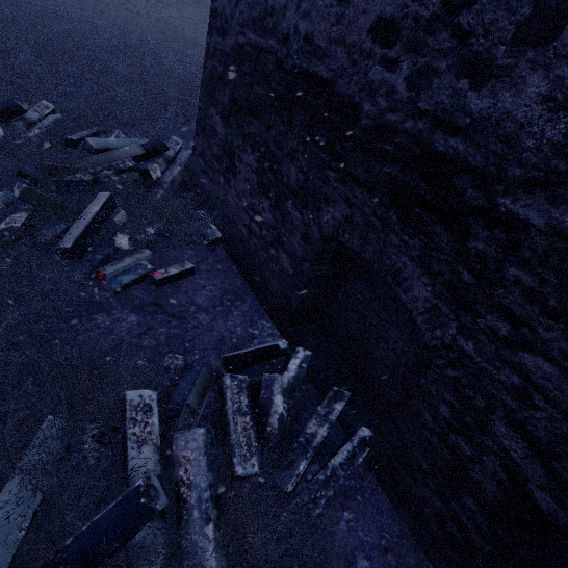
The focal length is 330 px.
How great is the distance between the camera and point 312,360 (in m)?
3.41

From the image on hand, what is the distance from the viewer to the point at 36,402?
217 cm

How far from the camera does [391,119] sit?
2249mm

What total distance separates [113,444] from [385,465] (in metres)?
2.01

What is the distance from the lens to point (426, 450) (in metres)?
2.27

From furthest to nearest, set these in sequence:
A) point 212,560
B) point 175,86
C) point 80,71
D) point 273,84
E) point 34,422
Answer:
1. point 175,86
2. point 80,71
3. point 273,84
4. point 34,422
5. point 212,560

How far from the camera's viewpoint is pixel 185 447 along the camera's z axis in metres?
2.04

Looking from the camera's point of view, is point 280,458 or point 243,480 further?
point 280,458

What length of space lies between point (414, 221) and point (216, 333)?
227 cm

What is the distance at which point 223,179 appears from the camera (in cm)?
461

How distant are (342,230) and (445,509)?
216cm

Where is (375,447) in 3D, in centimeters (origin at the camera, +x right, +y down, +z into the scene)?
(77, 137, 269)

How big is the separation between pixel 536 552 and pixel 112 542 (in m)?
2.22

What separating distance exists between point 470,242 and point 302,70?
216 cm

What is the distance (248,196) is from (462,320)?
288 cm

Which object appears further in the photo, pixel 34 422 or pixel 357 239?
pixel 357 239

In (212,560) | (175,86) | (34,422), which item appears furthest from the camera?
(175,86)

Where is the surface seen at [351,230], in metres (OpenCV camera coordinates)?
(0.55, -0.43, 2.67)

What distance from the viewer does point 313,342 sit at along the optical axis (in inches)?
142

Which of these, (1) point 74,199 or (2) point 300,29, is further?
(1) point 74,199

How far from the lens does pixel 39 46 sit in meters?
8.53

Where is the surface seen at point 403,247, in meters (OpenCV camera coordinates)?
(0.82, -0.25, 2.27)

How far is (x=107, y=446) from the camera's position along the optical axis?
80.6 inches
